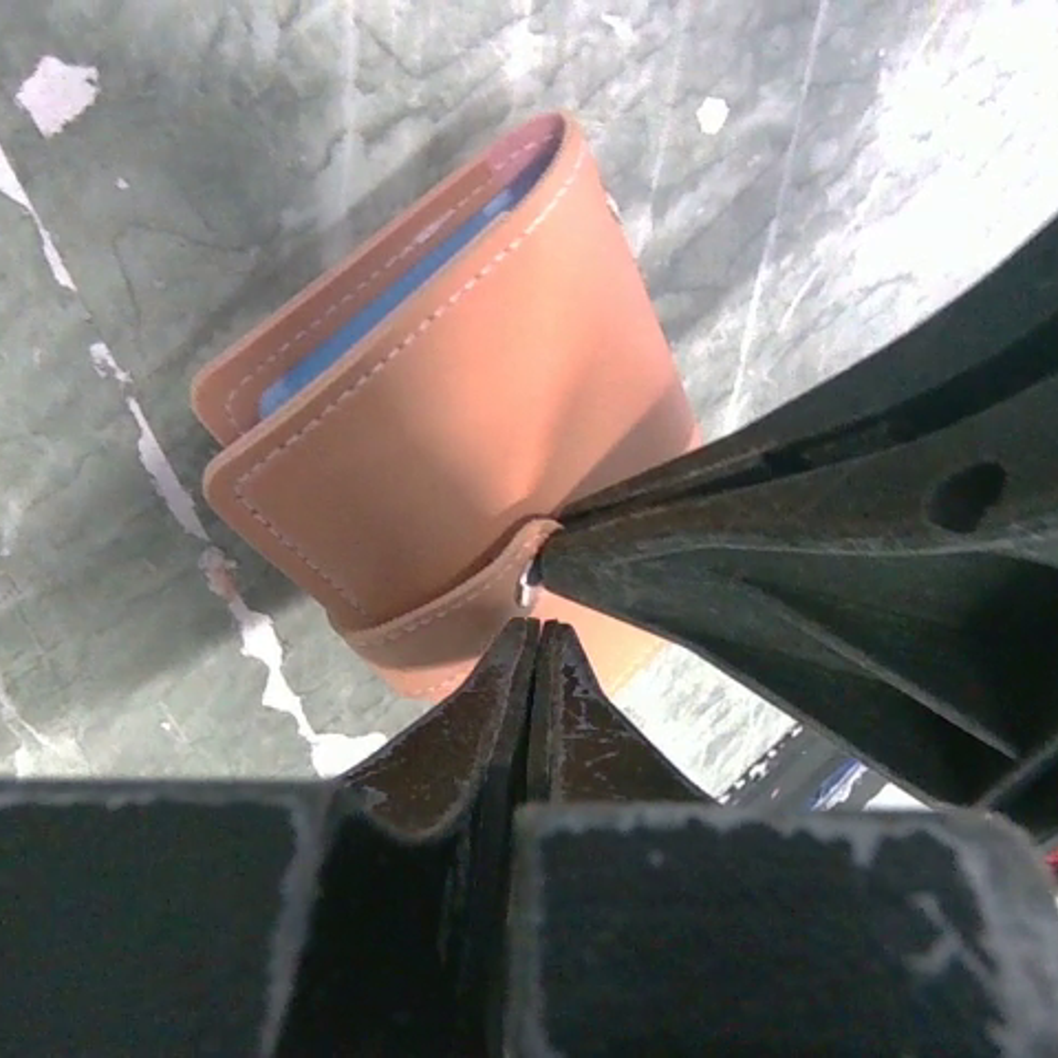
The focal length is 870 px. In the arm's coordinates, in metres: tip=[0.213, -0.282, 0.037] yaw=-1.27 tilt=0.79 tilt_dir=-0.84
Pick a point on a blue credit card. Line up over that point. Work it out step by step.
Blue credit card: pixel (386, 305)
Going straight down, the gripper lands at: (467, 560)
Offset right in the image ≈ -0.015 m
Offset up in the image ≈ 0.056 m
Image right, in the arm's axes = (cos(yaw), sin(yaw)) = (cos(-1.27), sin(-1.27)) = (0.296, -0.955)
Image up, in the arm's axes = (-sin(yaw), cos(yaw)) = (0.955, 0.296)
Move = offset right × image right + offset up × image up = -0.015 × (0.296, -0.955) + 0.056 × (0.955, 0.296) = (0.049, 0.031) m
Target = tip + move = (0.213, -0.282) + (0.049, 0.031) = (0.262, -0.251) m
Length of the move = √(0.049² + 0.031²) = 0.058 m
Lined up before moving (within 0.02 m)? 0.058 ≥ 0.02, so no
